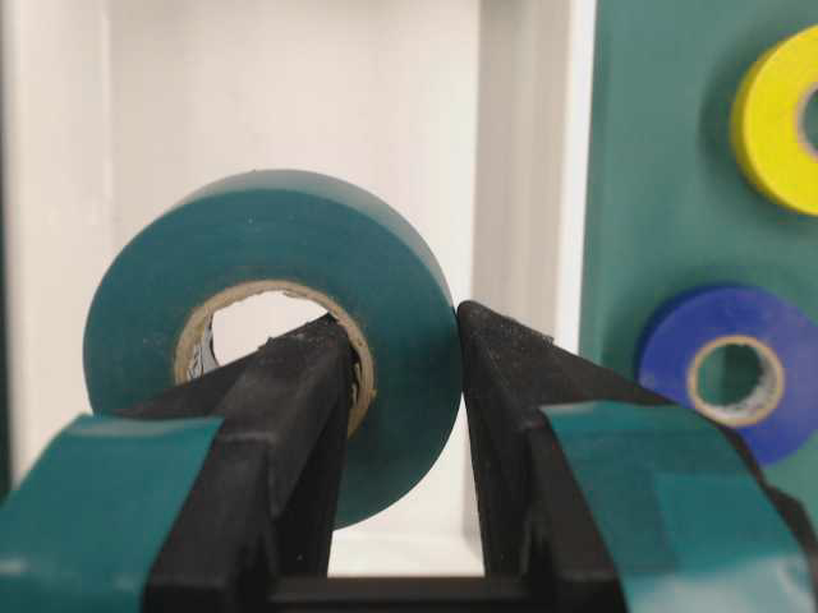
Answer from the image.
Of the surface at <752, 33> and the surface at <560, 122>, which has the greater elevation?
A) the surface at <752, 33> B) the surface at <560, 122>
B
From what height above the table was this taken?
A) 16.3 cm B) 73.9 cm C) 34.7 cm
C
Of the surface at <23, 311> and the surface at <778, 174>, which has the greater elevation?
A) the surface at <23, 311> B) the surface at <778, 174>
A
